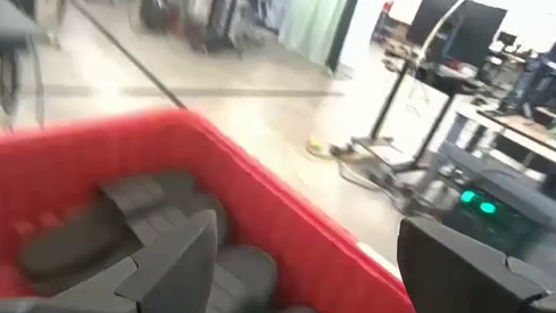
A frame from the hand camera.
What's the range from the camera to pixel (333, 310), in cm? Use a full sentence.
From the lens, pixel (333, 310) is about 45 centimetres away.

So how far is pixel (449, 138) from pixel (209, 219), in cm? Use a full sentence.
The actual distance between pixel (449, 138) and pixel (209, 219) is close to 303 centimetres.

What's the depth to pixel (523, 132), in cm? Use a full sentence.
Looking through the camera, pixel (523, 132) is about 240 centimetres away.

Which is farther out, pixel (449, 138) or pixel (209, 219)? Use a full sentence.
In terms of distance to the camera, between pixel (449, 138) and pixel (209, 219) the larger belongs to pixel (449, 138).

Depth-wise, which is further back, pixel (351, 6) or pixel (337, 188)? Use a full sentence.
Of pixel (351, 6) and pixel (337, 188), the one farther from the camera is pixel (351, 6).

